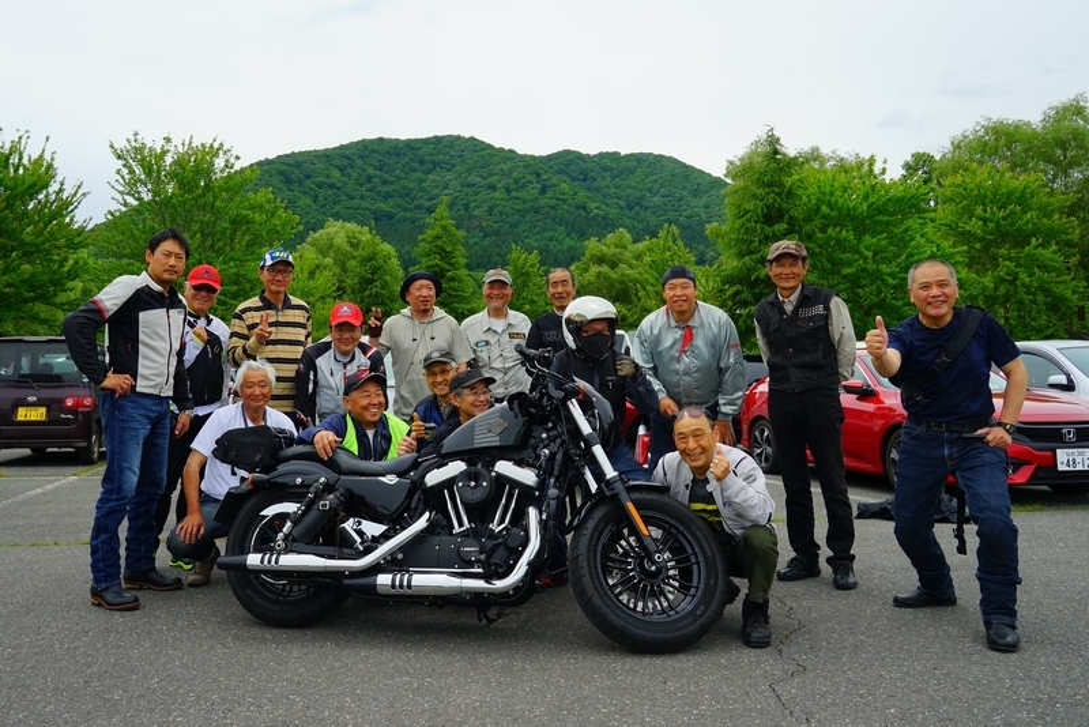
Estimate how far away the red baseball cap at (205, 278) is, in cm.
385.0
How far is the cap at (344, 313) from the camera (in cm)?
378.0
